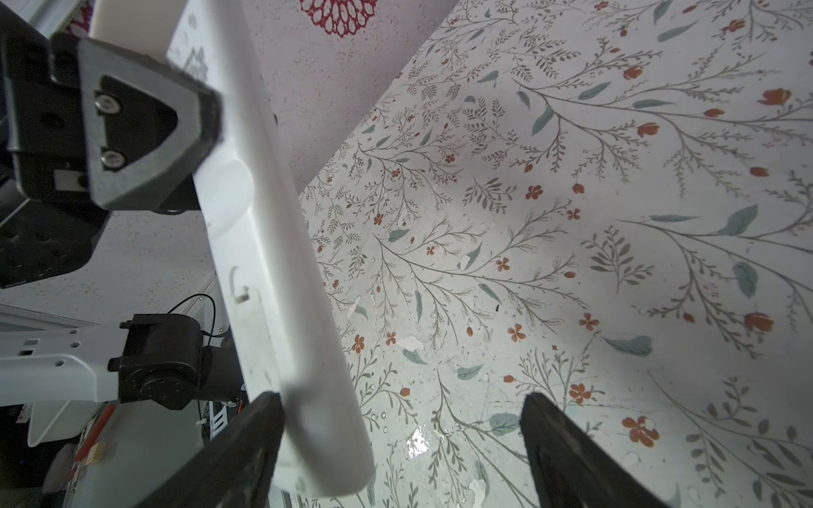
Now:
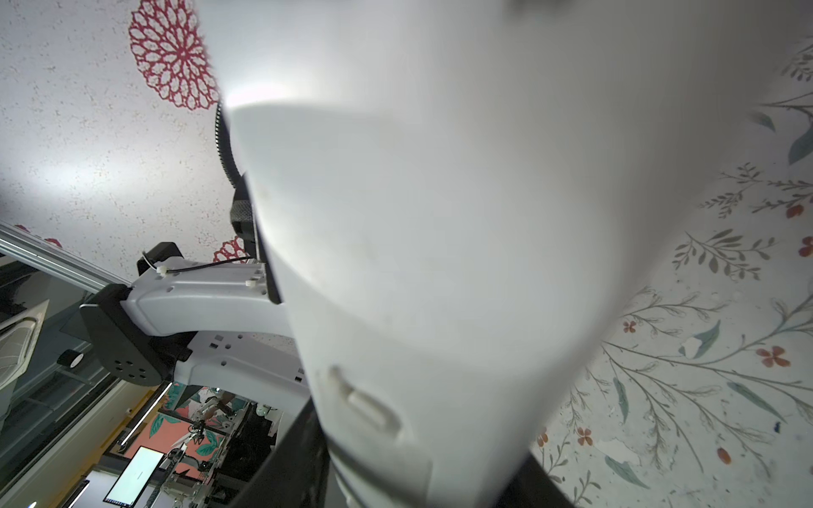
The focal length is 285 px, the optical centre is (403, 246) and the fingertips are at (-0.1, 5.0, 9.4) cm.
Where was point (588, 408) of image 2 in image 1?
[396, 316]
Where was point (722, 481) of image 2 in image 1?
[466, 347]
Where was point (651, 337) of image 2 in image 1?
[442, 257]
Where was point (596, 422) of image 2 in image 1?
[400, 325]
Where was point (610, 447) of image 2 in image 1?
[407, 342]
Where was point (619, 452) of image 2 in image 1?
[412, 344]
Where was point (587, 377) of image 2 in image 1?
[398, 292]
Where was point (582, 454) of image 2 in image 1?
[387, 351]
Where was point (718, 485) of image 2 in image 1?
[464, 351]
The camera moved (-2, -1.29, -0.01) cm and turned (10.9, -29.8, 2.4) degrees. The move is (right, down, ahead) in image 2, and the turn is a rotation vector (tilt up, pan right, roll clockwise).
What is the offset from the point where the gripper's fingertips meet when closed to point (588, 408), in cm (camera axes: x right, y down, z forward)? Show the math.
Match in image 1: (396, 316)
Lens distortion: small, but non-square pixels can throw off triangulation
Estimated depth ≈ 26.4 cm
Right of the camera ≈ 17.2 cm
Down from the camera ≈ 14.1 cm
Offset = (right, down, depth) - fingertips = (17.2, 14.1, 26.4) - (-0.1, 5.0, 9.4) = (17.3, 9.1, 17.0) cm
Between the fingers? no
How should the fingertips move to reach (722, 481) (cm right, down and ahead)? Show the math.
Match in image 1: (466, 347)
Lens distortion: small, but non-square pixels can throw off triangulation
Estimated depth ≈ 18.0 cm
Right of the camera ≈ 20.2 cm
Down from the camera ≈ 13.9 cm
Offset = (right, down, depth) - fingertips = (20.2, 13.9, 18.0) - (-0.1, 5.0, 9.4) = (20.3, 8.9, 8.6) cm
Between the fingers? no
